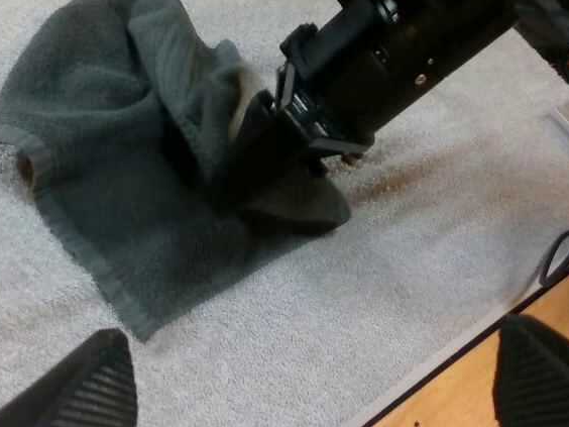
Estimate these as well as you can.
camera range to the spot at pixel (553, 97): 63.3 centimetres
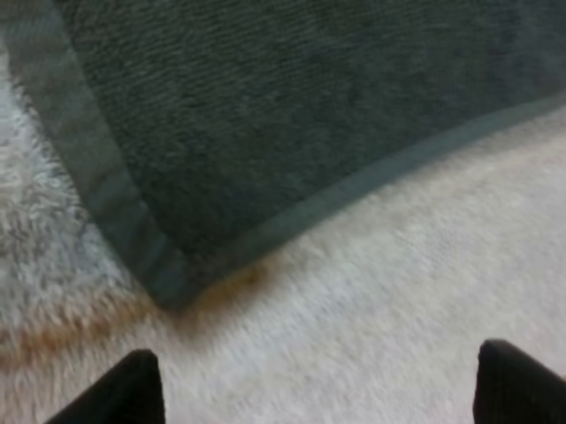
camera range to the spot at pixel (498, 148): 22.5 centimetres
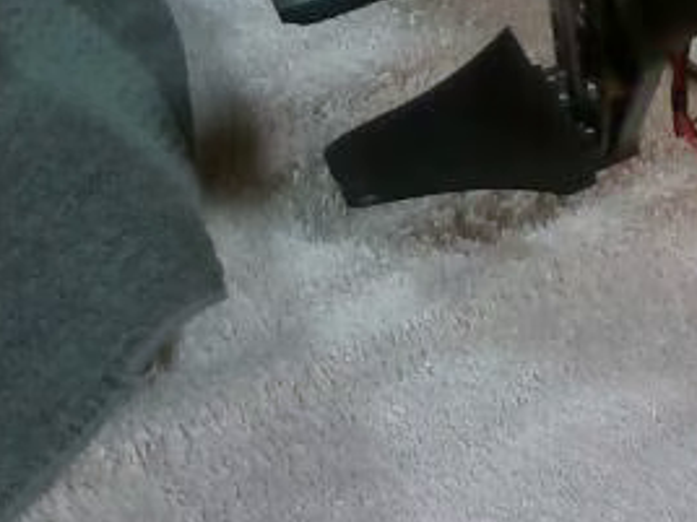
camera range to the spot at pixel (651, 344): 49.4 centimetres
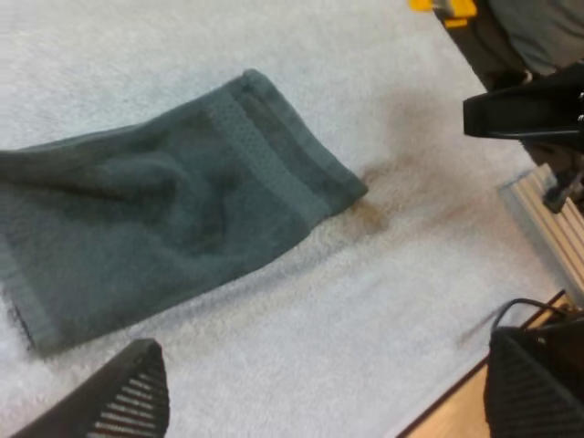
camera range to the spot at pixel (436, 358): 47.8 centimetres
